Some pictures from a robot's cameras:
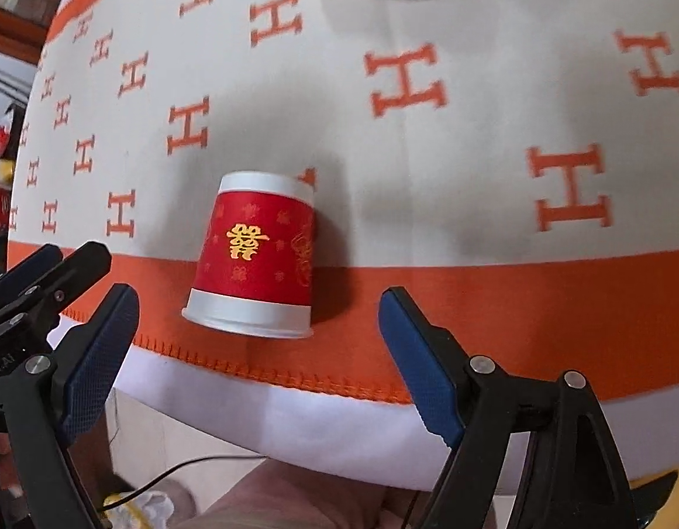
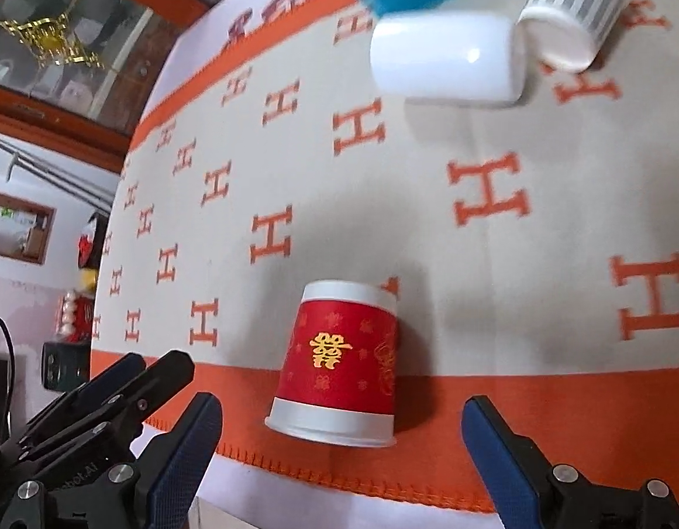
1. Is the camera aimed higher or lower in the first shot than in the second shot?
Lower.
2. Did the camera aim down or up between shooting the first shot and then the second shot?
Up.
